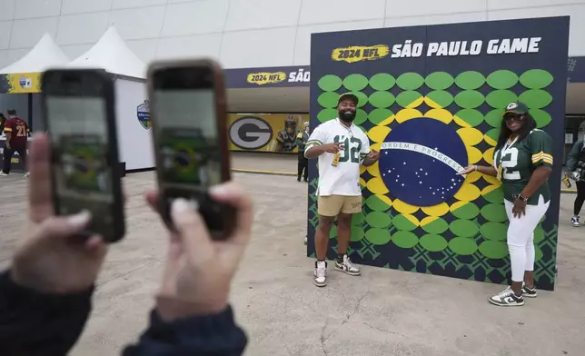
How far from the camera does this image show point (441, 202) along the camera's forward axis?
3986 millimetres

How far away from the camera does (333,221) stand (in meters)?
4.15

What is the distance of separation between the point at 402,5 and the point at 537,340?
13.5 meters

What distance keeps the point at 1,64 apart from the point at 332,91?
861 inches

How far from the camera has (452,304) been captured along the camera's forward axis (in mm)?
3334

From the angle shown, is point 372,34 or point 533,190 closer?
point 533,190

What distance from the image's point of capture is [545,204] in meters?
3.30

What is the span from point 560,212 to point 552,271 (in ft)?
14.0

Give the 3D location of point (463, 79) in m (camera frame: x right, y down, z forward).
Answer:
(1.63, -0.94, 3.82)

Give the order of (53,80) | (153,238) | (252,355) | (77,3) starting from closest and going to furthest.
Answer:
(53,80)
(252,355)
(153,238)
(77,3)

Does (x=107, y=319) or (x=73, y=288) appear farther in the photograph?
(x=107, y=319)

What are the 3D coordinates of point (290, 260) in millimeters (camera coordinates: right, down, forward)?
(-25, 900, 4406)

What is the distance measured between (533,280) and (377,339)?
190 centimetres

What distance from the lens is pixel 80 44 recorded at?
60.9ft

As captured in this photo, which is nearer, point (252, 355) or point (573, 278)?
point (252, 355)

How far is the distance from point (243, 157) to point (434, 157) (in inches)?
561

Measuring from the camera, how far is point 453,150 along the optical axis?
3896 mm

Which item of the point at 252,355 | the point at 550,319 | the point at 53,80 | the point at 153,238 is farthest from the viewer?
the point at 153,238

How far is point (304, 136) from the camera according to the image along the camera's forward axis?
33.9 feet

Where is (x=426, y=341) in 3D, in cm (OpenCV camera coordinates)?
(90, 111, 271)

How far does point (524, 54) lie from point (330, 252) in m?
2.69

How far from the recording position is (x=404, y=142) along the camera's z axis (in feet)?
13.3

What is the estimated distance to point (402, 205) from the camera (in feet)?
13.5
